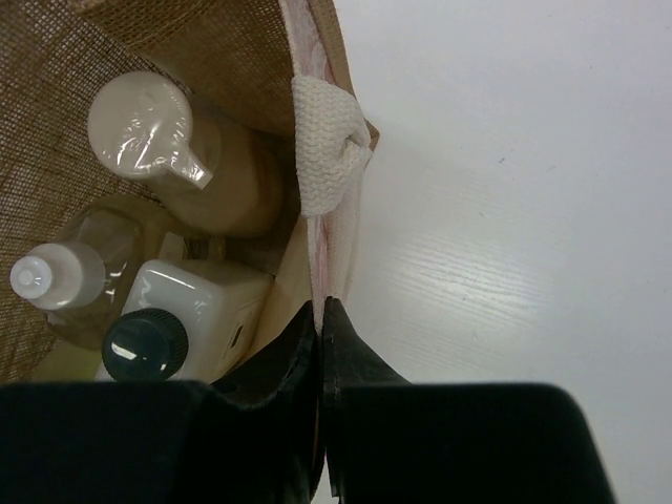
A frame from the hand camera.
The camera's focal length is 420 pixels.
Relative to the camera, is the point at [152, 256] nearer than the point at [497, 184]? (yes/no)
yes

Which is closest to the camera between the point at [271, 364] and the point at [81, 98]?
point at [271, 364]

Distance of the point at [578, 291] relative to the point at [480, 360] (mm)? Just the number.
103

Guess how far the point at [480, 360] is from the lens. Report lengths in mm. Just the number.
352

